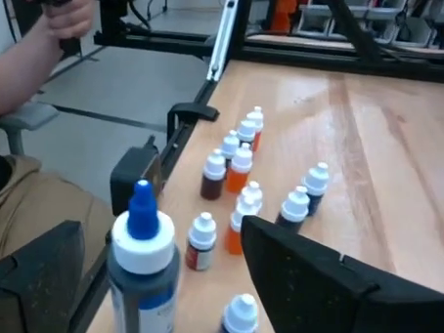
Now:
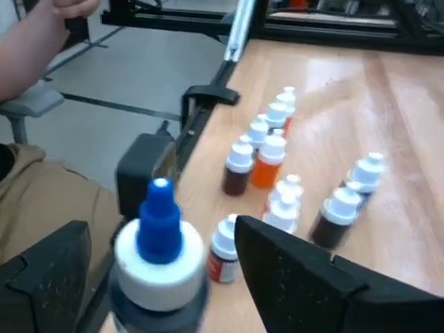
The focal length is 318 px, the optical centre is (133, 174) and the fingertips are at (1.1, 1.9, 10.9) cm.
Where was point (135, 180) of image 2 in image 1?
[125, 185]
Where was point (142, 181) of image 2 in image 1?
[130, 184]
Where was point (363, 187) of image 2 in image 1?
[313, 190]
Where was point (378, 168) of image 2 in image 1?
[325, 175]
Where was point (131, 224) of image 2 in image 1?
[122, 215]
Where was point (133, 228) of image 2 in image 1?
[124, 216]
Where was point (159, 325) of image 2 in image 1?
[143, 286]
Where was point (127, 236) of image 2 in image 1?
[119, 222]
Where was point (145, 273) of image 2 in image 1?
[133, 246]
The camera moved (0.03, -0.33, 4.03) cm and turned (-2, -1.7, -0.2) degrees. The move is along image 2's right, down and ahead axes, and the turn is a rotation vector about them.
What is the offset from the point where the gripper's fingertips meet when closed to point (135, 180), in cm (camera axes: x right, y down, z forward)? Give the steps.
Match in image 1: (125, 185)
Lens distortion: small
Without the rotation = (125, 185) rotated by (2, 1.7, 0.2) degrees = (134, 174)
Disparity in y = 174 - 180 = -6 px, too small to triangulate
Depth by eye ~ 19.4 cm
Right of the camera = (x - centre x) * depth / focal length = (135 - 133) * 19.4 / 318 = 0.1 cm
Down from the camera = (y - centre y) * depth / focal length = (180 - 174) * 19.4 / 318 = 0.4 cm
From the fingertips = (right, down, depth) - fingertips = (0.1, 0.4, 19.4) - (1.1, 1.9, 10.9) = (-1.0, -1.5, 8.5) cm
If I closed now, would that point be between the fingertips? no
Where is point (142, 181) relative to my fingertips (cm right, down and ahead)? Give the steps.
Match in image 1: (130, 184)
Lens distortion: small
Without the rotation = (130, 184) rotated by (2, 1.7, 0.2) degrees = (139, 173)
Disparity in y = 173 - 181 = -8 px, too small to triangulate
Depth by eye ~ 19.2 cm
Right of the camera = (x - centre x) * depth / focal length = (142 - 133) * 19.2 / 318 = 0.5 cm
Down from the camera = (y - centre y) * depth / focal length = (181 - 174) * 19.2 / 318 = 0.4 cm
From the fingertips = (right, down, depth) - fingertips = (0.5, 0.4, 19.2) - (1.1, 1.9, 10.9) = (-0.6, -1.5, 8.3) cm
If I closed now, would that point be between the fingertips? no
